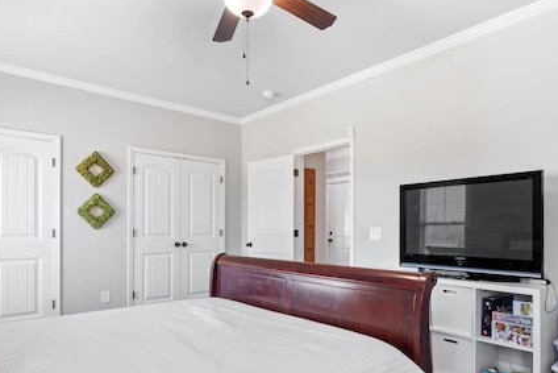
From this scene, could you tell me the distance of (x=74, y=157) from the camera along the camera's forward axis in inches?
156

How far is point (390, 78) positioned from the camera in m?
3.62

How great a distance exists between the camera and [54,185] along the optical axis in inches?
150

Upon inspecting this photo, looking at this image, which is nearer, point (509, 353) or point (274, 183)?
point (509, 353)

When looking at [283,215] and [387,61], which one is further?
[283,215]

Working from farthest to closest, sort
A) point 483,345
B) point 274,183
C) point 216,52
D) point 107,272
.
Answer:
1. point 274,183
2. point 107,272
3. point 216,52
4. point 483,345

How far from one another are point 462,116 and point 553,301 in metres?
1.47

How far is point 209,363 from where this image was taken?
1270 mm

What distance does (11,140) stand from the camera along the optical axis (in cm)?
364

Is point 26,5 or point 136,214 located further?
point 136,214

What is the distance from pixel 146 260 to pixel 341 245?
338 cm

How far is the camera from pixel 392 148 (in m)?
3.55

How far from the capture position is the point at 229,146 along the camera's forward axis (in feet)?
17.4

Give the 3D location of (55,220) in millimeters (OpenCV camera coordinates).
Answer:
(-2215, 348, 3777)

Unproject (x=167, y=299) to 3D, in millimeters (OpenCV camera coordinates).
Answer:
(-1307, 1337, 4407)

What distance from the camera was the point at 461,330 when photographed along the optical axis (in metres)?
2.60

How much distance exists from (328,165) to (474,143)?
388 cm

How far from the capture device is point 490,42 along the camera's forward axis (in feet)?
9.70

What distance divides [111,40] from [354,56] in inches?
80.3

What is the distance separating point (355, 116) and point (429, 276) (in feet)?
8.55

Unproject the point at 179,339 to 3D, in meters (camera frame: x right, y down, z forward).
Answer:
(-0.42, 0.64, 1.57)

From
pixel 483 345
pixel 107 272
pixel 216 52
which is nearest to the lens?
pixel 483 345

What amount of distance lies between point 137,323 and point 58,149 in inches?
108
